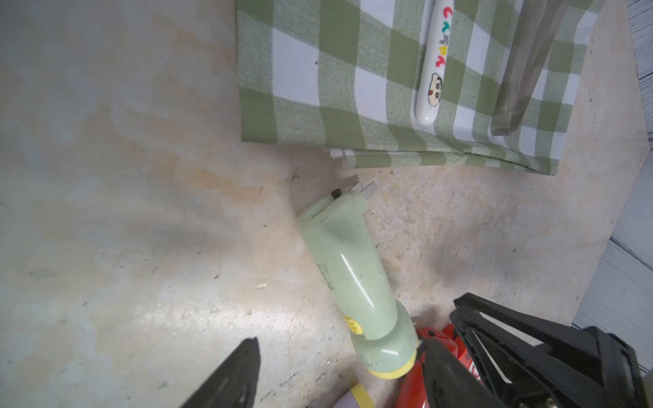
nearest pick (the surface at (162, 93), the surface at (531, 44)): The surface at (162, 93)
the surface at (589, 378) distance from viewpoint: 5.3 inches
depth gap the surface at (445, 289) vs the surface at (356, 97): 4.2 inches
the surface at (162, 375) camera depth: 4.7 inches
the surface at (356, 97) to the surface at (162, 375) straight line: 6.8 inches
